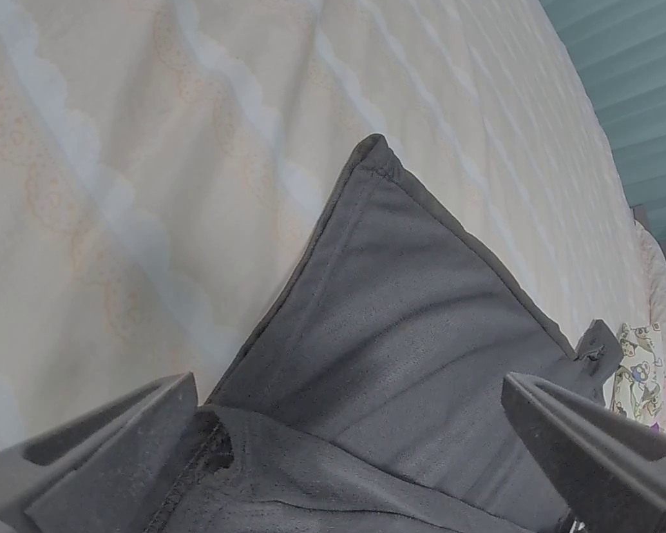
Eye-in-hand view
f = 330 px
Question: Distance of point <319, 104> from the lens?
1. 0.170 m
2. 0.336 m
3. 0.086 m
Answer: 1. 0.170 m

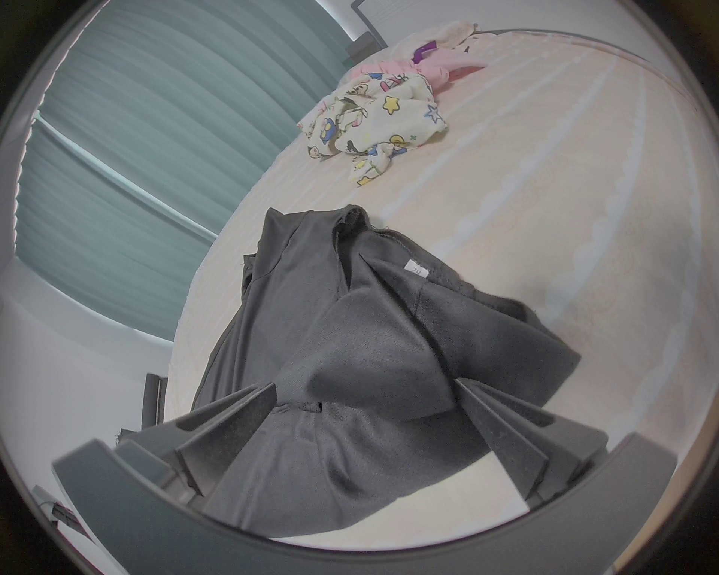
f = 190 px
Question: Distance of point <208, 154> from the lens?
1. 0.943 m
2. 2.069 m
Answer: 1. 0.943 m

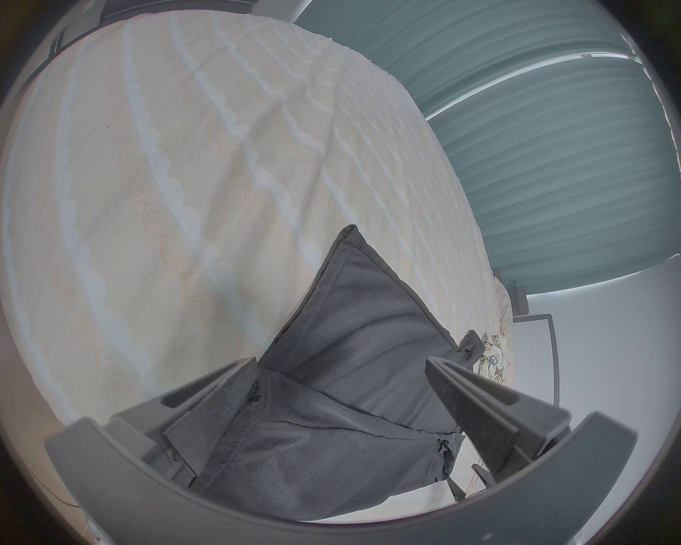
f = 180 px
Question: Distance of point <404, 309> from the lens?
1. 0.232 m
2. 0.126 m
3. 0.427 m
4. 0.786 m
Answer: 1. 0.232 m

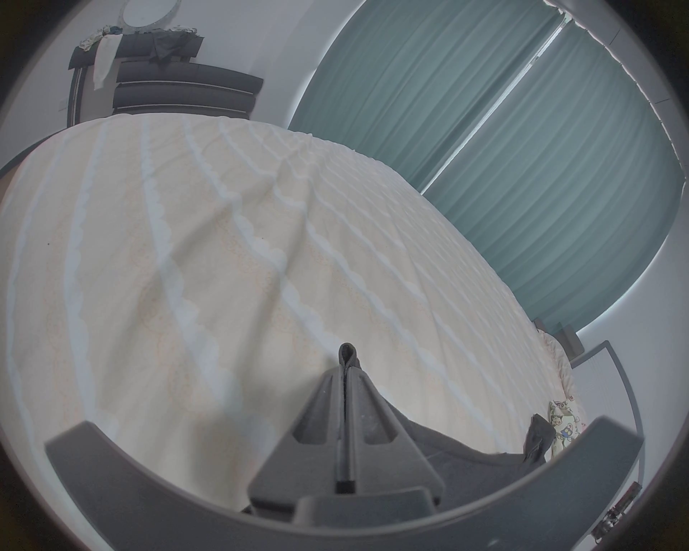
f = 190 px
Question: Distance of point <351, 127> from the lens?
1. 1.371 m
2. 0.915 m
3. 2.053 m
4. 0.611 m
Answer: 1. 1.371 m

